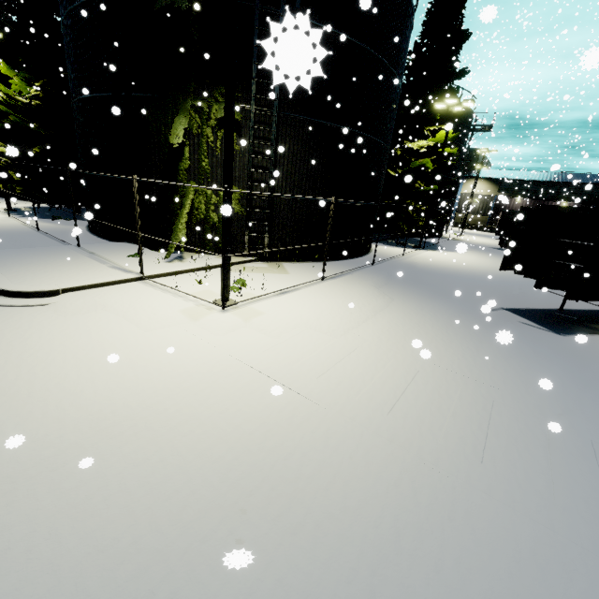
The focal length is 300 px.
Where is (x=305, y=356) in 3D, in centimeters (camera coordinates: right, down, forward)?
(13, 123, 650)

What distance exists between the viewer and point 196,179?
1229 cm

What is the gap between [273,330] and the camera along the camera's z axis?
7.34m

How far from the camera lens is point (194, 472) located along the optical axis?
3.63m

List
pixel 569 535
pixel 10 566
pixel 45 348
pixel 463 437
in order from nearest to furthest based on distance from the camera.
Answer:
pixel 10 566
pixel 569 535
pixel 463 437
pixel 45 348

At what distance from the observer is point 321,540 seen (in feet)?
10.1

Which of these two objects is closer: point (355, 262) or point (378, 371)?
point (378, 371)

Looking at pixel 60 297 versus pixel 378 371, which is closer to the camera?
pixel 378 371

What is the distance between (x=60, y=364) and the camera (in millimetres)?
5328

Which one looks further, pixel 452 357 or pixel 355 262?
pixel 355 262

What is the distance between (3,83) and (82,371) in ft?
100.0

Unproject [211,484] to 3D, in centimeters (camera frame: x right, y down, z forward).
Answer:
(-104, 216, 351)

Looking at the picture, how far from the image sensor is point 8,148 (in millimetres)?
4801

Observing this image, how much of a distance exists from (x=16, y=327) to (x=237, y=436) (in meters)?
5.73

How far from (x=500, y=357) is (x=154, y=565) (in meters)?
7.89

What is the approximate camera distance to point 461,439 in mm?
4652

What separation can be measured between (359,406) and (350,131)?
12.7 metres

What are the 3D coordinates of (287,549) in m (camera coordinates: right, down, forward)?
(-0.12, 2.48, 2.96)

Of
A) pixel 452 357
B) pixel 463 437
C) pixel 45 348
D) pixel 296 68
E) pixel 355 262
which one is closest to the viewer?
pixel 296 68

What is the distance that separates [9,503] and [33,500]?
201mm

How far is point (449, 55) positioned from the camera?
21.8 metres

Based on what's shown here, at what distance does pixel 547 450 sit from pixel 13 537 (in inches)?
266

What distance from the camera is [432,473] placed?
3.98 m
